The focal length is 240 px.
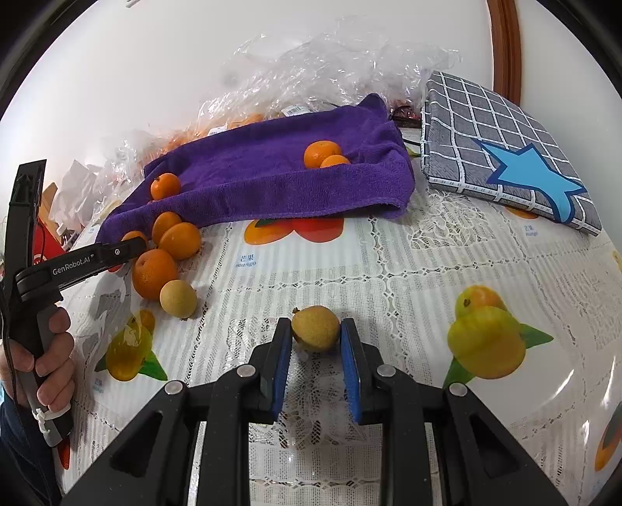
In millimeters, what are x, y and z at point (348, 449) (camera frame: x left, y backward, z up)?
(-15, -84, -84)

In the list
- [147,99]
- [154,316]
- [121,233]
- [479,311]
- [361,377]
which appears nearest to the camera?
[361,377]

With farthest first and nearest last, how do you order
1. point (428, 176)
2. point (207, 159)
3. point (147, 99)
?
point (147, 99), point (207, 159), point (428, 176)

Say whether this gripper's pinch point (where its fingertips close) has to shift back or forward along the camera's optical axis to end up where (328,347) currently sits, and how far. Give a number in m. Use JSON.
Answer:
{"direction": "back", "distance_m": 0.020}

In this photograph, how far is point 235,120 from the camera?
1.210 ft

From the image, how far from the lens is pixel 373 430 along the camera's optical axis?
8.8 centimetres

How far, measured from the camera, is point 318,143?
0.22 m

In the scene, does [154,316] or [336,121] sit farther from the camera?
[336,121]

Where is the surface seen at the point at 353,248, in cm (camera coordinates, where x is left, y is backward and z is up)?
(-2.7, -16.7, 1.1)

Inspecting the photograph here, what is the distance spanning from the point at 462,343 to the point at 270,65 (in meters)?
0.52

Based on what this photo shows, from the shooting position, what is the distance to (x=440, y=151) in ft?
0.68

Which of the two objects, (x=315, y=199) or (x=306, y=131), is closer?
(x=315, y=199)

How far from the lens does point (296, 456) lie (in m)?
0.09

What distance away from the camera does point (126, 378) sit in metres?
0.12

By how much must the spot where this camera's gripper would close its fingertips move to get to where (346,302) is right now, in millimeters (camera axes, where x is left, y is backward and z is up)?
(-17, -12, 14)

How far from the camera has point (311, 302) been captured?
0.14 metres

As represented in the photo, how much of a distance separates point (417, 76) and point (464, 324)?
330mm

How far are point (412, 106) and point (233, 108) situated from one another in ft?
1.09

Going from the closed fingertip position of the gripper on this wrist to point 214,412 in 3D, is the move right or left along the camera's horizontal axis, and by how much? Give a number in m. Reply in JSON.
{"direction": "left", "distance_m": 0.029}

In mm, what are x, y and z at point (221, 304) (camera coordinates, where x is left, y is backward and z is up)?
(64, -153, -28)

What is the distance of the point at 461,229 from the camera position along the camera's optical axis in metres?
0.16

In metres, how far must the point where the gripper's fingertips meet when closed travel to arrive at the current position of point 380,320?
0.04

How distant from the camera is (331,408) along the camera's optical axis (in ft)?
0.33

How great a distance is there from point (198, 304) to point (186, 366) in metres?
0.05

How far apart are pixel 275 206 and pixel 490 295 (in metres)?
0.18

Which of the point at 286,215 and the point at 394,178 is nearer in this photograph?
the point at 394,178

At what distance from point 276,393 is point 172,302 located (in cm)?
10.8
